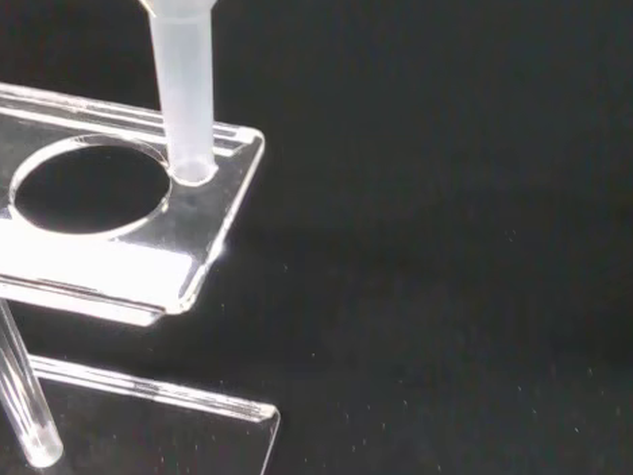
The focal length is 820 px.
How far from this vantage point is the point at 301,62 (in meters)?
0.61

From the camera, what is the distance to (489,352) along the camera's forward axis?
1.419ft

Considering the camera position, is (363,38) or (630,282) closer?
(630,282)

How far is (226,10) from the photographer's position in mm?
656

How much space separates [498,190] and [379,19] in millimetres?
206

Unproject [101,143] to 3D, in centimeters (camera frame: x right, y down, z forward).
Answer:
(-6.9, -3.0, 26.7)

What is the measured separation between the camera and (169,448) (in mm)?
389

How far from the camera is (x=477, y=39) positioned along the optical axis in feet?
2.08

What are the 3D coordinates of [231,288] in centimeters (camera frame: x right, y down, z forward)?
(-4.7, 2.8, 45.9)

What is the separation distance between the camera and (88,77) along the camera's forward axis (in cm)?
58.7

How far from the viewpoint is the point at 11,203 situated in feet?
0.80

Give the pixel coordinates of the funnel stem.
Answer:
(184, 82)

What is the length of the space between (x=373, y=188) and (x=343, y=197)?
2.1 cm

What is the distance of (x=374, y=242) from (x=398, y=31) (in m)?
0.23

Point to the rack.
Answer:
[209,221]

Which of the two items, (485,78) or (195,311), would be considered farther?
(485,78)

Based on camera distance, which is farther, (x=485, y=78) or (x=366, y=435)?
(x=485, y=78)

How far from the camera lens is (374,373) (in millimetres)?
423

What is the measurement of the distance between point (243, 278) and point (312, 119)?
149mm
